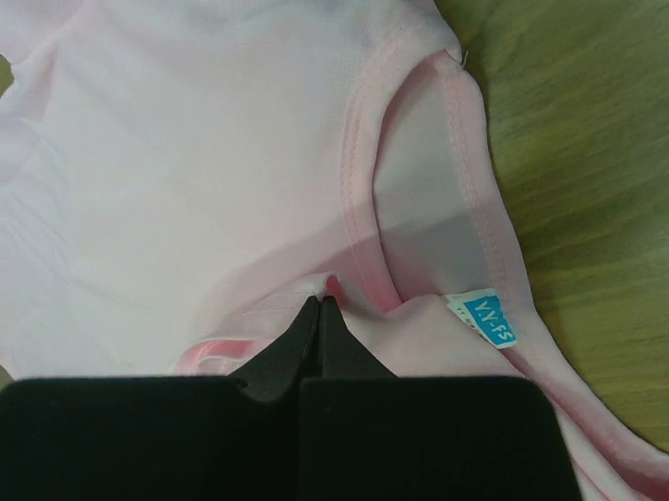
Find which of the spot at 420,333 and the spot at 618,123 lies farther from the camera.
Farther: the spot at 420,333
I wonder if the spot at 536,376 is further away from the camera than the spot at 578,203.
Yep
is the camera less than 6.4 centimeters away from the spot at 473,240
Nope
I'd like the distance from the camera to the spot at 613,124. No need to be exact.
The camera is 12 centimeters from the spot at 613,124.
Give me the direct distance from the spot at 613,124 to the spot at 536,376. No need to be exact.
Estimated: 9 centimeters.
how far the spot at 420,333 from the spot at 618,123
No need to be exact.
roughly 10 centimeters
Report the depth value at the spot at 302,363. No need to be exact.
9 centimeters from the camera.
